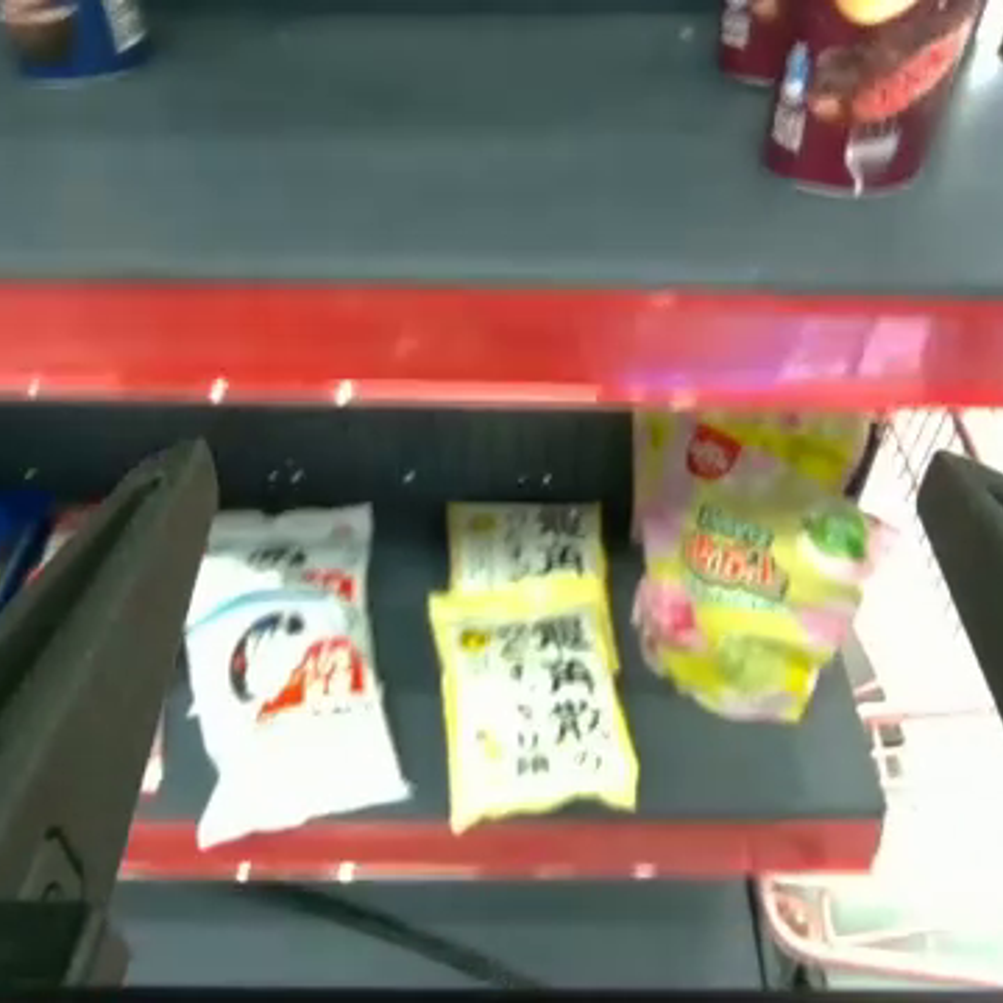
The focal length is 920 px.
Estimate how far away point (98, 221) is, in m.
0.349
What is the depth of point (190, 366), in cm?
32.8
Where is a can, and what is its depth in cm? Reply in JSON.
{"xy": [876, 51], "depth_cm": 32.5}
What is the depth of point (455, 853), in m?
0.615
